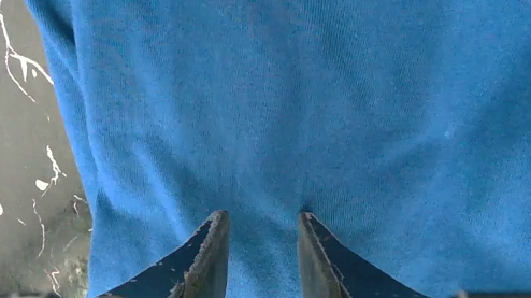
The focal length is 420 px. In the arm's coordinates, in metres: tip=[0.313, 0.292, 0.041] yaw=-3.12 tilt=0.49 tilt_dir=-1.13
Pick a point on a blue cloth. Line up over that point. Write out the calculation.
Blue cloth: at (385, 69)
Spot straight below the gripper: (264, 213)
Gap right in the image ~ 0.037 m
Gap up in the image ~ 0.053 m
Image right, in the arm's axes = (cos(yaw), sin(yaw)) = (cos(-3.12), sin(-3.12)) = (-1.000, -0.022)
Image up, in the arm's axes = (-sin(yaw), cos(yaw)) = (0.022, -1.000)
Move = gap right * image right + gap up * image up = 0.037 * (-1.000, -0.022) + 0.053 * (0.022, -1.000) = (-0.036, -0.054) m
New position = tip + move = (0.313, 0.292) + (-0.036, -0.054) = (0.277, 0.238) m
Distance to move = sqrt((-0.036)**2 + (-0.054)**2) = 0.065 m
Lined up to begin with (within 0.02 m)? 0.065 >= 0.02, so no
